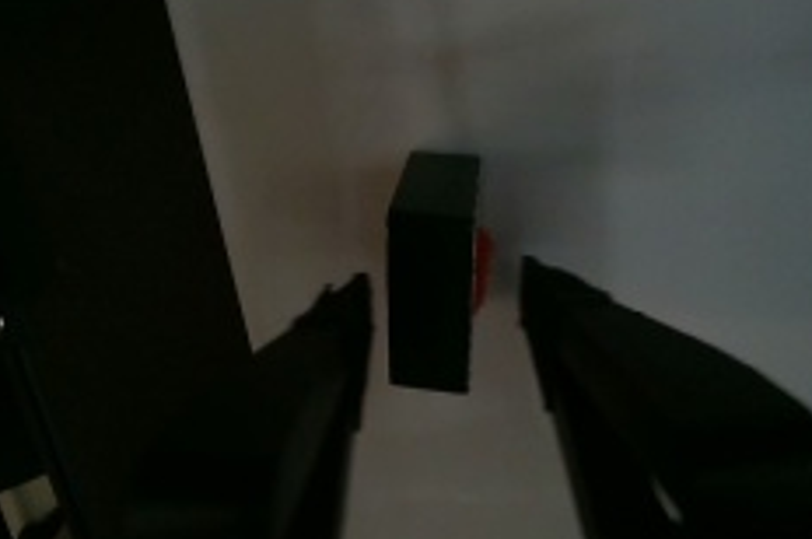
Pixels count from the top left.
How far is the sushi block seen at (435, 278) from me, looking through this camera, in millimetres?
It's 142 mm away.

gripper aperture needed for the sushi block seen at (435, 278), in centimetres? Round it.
2 cm

